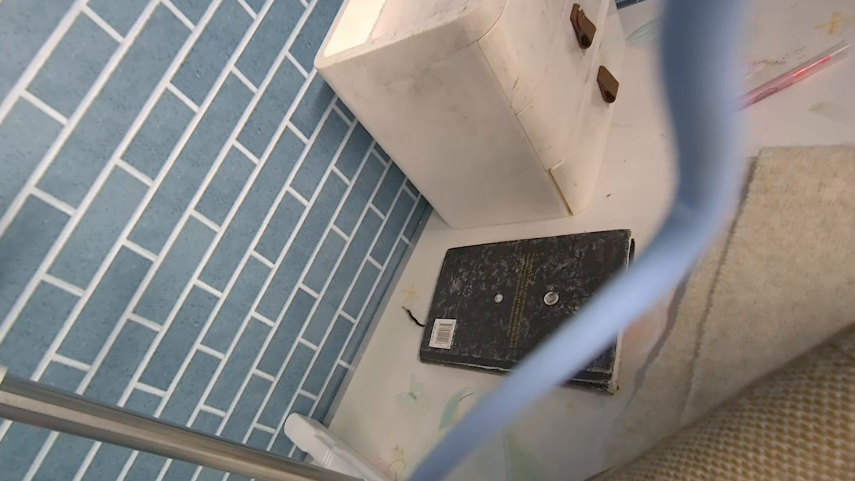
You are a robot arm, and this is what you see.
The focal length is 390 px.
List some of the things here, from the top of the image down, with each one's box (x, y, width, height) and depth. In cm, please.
- pink pen: [742, 41, 107, 67], 37.1 cm
- black notebook: [420, 230, 214, 163], 44.9 cm

